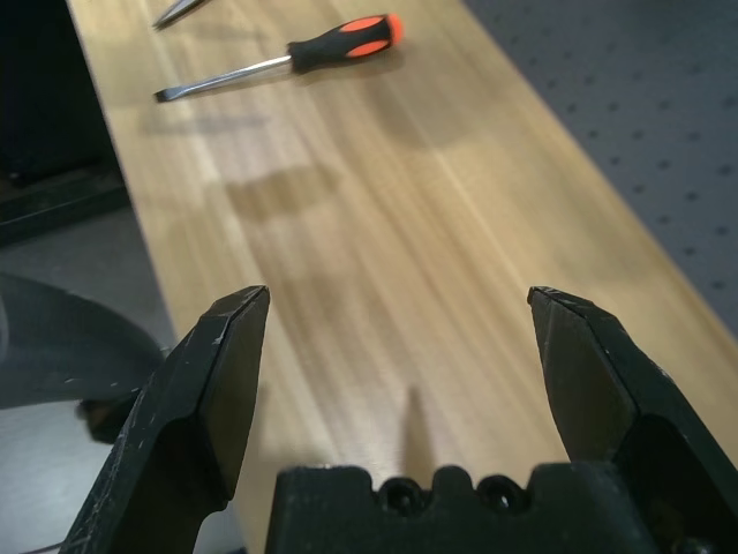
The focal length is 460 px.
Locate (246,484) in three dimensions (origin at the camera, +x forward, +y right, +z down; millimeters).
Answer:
(210, -55, 98)

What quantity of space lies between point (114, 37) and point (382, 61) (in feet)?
0.639

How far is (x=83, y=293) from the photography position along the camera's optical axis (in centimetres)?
86.1

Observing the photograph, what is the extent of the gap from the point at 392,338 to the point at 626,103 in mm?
200

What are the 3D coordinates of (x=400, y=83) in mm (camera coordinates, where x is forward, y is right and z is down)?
(333, 26, -138)

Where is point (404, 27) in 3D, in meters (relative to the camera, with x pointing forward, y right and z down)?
(0.360, 0.031, -0.194)

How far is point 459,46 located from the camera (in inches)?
13.96

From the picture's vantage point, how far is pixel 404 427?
22.8cm

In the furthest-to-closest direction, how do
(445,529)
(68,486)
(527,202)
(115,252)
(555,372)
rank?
(115,252) → (68,486) → (527,202) → (555,372) → (445,529)

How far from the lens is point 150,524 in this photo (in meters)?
0.068

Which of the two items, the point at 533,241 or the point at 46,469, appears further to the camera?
the point at 46,469

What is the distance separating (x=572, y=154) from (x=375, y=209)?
5.83 inches

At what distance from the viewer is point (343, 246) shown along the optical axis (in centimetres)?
26.9

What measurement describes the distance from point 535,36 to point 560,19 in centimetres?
2.5

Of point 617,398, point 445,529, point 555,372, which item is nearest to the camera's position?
point 445,529

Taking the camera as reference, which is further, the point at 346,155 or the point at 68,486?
the point at 68,486

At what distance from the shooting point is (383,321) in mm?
251

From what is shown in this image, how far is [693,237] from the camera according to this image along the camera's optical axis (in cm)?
26.5

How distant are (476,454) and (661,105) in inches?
8.52

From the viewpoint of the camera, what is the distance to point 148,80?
0.313 m

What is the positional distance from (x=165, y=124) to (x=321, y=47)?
0.392 ft

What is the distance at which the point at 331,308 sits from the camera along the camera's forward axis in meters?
0.252

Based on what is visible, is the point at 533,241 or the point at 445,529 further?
the point at 533,241
